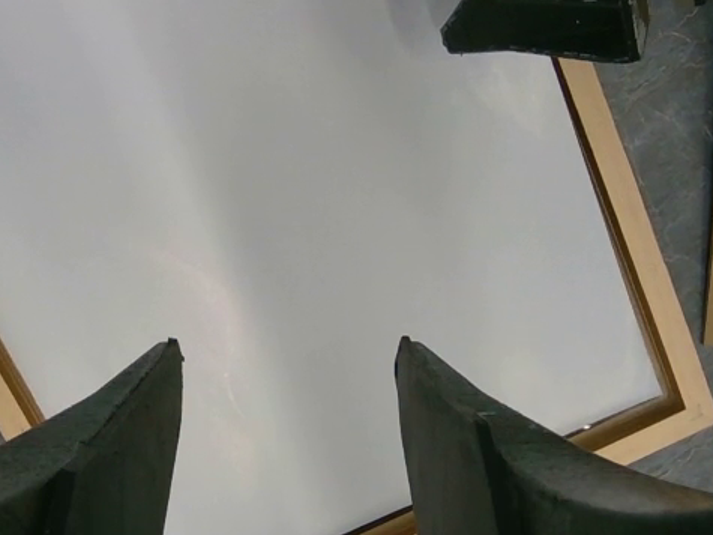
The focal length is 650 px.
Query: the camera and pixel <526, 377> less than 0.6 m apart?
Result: Yes.
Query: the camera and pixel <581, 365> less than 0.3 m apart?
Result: No.
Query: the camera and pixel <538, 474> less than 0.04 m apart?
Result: No.
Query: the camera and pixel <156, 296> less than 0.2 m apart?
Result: No.
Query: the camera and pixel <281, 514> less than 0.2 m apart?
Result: No.
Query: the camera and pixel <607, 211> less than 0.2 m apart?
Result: No.
